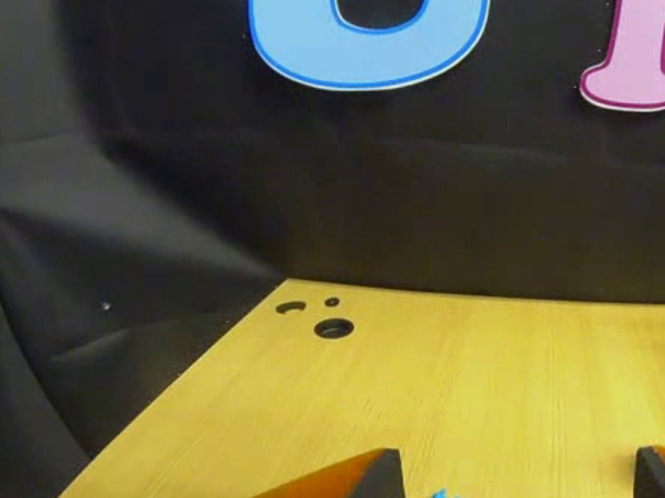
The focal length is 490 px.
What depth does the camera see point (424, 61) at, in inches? The camera is 19.9 in from point (424, 61).
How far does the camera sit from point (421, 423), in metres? Maybe 0.446 m.
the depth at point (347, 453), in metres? Close to 0.419 m.
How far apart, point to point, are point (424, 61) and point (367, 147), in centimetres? ~14.1 cm
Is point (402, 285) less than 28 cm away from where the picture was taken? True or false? false
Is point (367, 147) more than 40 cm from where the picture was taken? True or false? true
